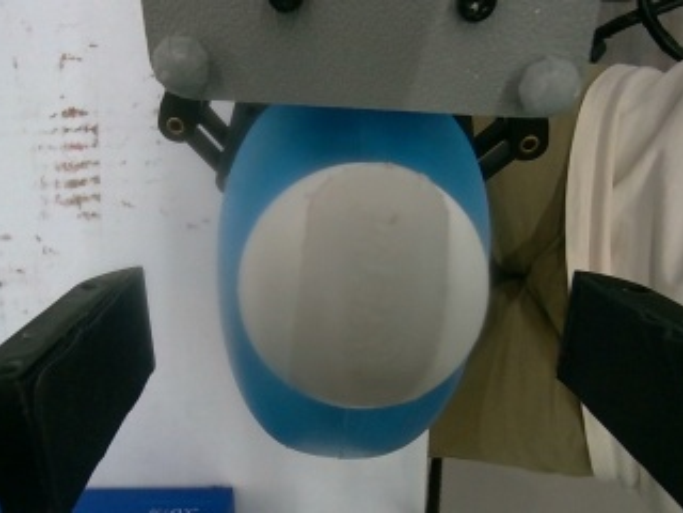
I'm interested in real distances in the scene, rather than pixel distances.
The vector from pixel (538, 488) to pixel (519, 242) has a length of 34 in.
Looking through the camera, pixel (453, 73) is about 3 in away.
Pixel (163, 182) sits 12 in from the camera.
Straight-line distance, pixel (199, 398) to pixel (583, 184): 13 in.
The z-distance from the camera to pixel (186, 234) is 12 in.
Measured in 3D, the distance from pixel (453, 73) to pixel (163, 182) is 10 in.
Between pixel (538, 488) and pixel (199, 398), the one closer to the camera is pixel (199, 398).
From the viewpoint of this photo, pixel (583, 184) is 15 in away.
